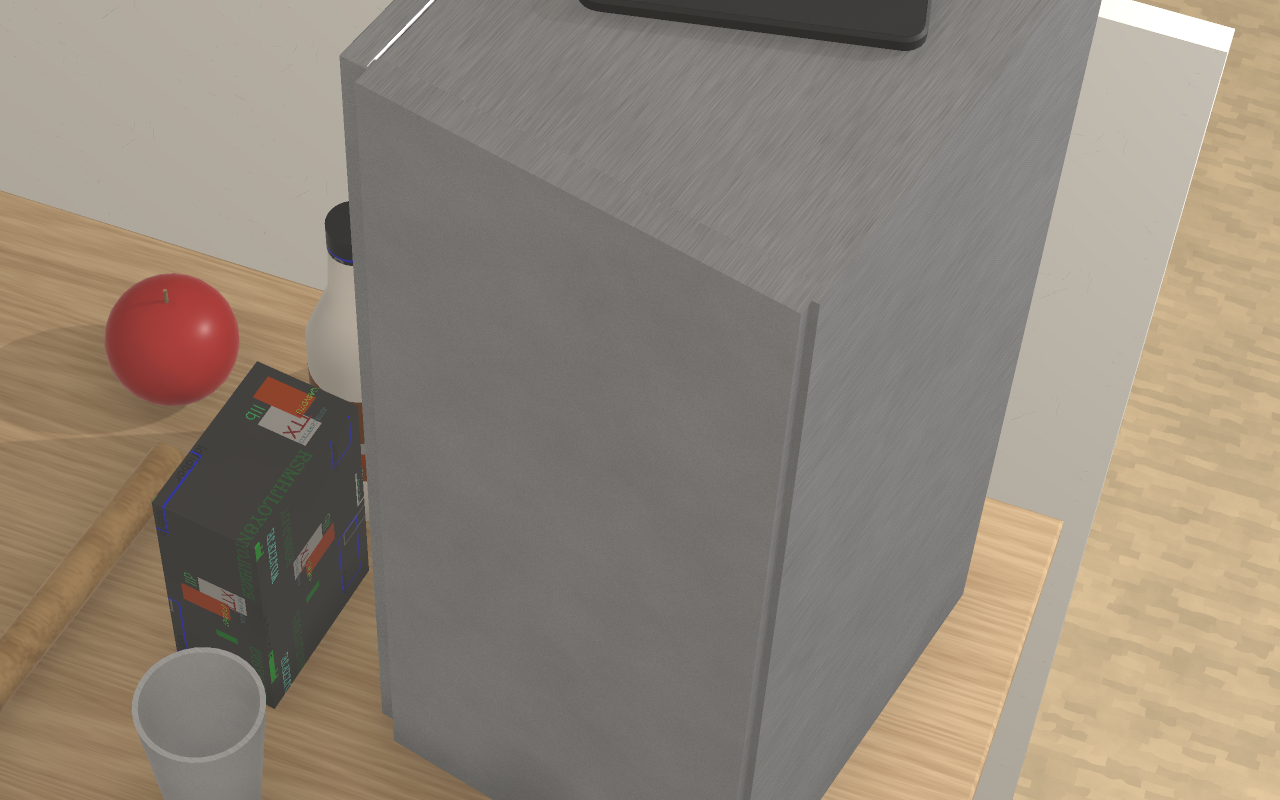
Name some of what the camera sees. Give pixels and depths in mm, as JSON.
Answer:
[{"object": "cup", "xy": [203, 723], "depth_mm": 1542}]

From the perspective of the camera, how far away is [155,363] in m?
1.673

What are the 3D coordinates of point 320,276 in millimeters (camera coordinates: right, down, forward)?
(-236, -91, 2164)

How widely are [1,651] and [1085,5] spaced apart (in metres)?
0.703

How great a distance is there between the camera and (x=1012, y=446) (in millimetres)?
2033

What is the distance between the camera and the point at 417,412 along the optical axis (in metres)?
1.331

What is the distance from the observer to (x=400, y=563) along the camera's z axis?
1.445m

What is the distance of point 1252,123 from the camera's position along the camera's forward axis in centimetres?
303.6

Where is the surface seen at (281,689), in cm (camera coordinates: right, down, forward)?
(-19.6, 15.8, 160.2)

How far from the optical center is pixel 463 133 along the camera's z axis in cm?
115.9

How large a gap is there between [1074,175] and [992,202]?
0.537 m

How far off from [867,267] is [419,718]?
0.509m

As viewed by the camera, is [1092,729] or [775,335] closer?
[775,335]

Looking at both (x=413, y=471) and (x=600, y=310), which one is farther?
(x=413, y=471)

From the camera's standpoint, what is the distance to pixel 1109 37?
170.4 cm

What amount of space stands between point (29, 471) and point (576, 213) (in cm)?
64.6

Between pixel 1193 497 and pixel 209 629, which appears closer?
pixel 209 629

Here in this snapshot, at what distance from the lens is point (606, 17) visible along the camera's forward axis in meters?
1.200
